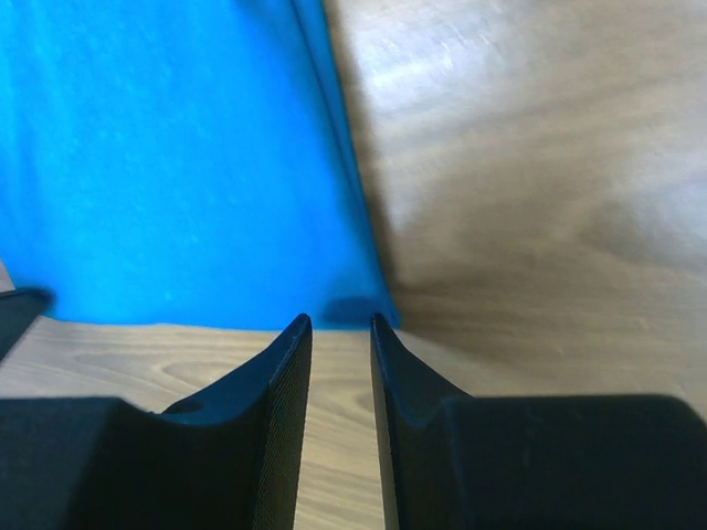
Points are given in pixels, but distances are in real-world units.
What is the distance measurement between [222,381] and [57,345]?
0.897 ft

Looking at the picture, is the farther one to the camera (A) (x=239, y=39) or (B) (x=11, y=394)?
(B) (x=11, y=394)

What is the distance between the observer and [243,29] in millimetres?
127

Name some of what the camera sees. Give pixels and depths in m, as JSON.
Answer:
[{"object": "shirt", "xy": [166, 166], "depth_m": 0.166}]

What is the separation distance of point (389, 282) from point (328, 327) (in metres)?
0.03

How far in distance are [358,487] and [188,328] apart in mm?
112

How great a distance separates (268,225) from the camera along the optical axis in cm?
15.6

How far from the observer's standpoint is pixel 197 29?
0.443 ft

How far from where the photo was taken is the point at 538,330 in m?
0.13

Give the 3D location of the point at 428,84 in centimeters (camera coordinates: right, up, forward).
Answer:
(1.9, 4.9, 11.6)

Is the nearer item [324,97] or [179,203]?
[324,97]

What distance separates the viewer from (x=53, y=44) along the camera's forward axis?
0.544ft

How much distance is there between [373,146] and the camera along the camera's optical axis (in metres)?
0.13

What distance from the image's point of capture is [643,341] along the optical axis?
116 mm

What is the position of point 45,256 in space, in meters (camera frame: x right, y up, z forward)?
(-0.166, 0.006, 0.229)

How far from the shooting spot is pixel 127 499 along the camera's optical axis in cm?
3.9

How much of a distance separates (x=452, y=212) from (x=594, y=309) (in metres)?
0.05

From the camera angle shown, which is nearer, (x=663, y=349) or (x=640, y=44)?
(x=640, y=44)
